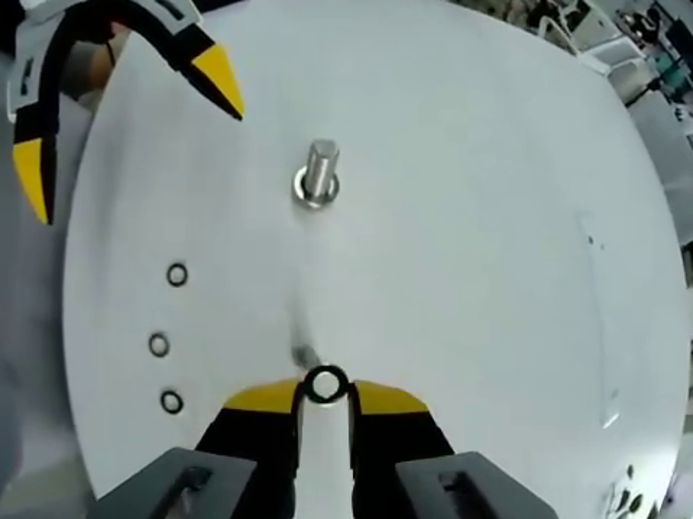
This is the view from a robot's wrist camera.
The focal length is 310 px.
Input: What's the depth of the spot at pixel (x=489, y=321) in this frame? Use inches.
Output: Estimated at 9.7 inches.
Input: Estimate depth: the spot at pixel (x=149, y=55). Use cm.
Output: 24.6 centimeters or so.
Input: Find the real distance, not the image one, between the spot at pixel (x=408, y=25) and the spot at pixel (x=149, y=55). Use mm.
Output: Looks like 351 millimeters.
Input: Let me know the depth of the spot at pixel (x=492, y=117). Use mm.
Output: It's roughly 318 millimeters from the lens.
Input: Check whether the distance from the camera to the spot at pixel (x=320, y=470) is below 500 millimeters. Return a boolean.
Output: True
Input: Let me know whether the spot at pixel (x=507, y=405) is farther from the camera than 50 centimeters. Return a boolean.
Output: False
